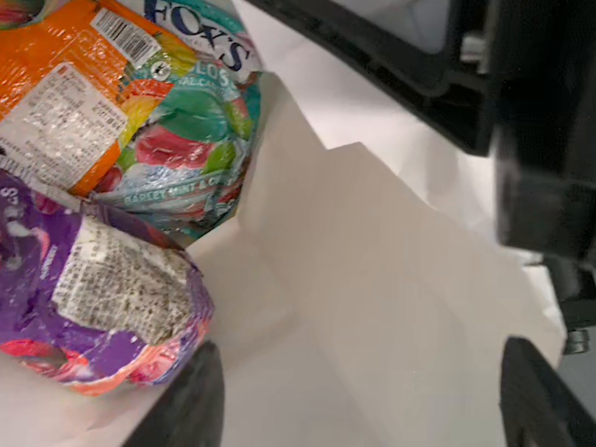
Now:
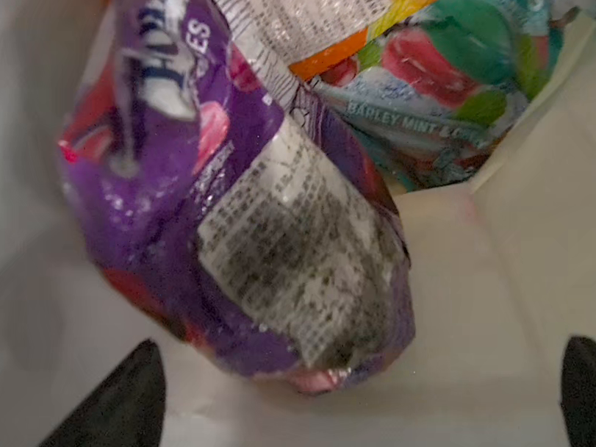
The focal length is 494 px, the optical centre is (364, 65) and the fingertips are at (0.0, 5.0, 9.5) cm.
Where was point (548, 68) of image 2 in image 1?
[254, 114]
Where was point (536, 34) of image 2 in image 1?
[232, 99]
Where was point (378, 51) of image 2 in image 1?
[132, 153]
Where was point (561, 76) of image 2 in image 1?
[262, 116]
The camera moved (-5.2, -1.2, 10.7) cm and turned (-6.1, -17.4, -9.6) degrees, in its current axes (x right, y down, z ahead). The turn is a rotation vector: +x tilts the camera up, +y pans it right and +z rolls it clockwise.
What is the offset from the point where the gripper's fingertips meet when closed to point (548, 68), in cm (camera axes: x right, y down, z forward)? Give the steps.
Same point in image 1: (254, 114)
Lens distortion: small
Without the rotation = (254, 114) rotated by (6.1, 17.4, 9.6) degrees = (403, 55)
Shift in x = 403 - 548 = -145 px
Pixels from centre = 403 - 364 = 39 px
Depth = (focal length × move right - pixels from centre × move ahead) / shift = (494 × (-5.2) - 39 × 10.7) / (-145) = (-2568.8 - 417.3) / (-145) = -2986.1 / (-145) = 20.6 cm
Right of the camera = (x - centre x) × depth / focal length = (548 - 364) × 20.6 / 494 = 7.7 cm
Down from the camera = (y - centre y) × depth / focal length = (68 - 65) × 20.6 / 494 = 0.1 cm
Offset = (right, down, depth) - fingertips = (7.7, 0.1, 20.6) - (0.0, 5.0, 9.5) = (7.7, -4.9, 11.1) cm
Is that point where the fingertips would close? no
